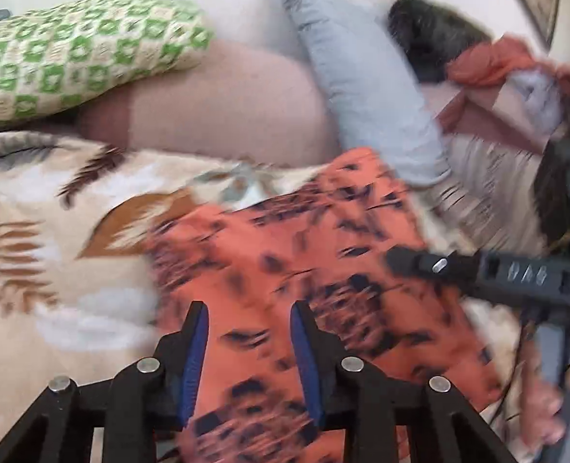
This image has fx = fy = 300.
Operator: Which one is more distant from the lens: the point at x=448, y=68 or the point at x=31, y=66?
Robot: The point at x=448, y=68.
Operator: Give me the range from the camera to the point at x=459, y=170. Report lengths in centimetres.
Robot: 78.1 cm.
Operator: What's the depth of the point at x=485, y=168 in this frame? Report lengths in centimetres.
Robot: 70.8 cm.
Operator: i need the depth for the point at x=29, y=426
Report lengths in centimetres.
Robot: 3.9 cm.
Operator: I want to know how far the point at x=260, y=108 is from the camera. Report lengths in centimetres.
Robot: 55.8 cm.
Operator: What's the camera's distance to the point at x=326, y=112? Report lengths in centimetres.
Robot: 62.8 cm.
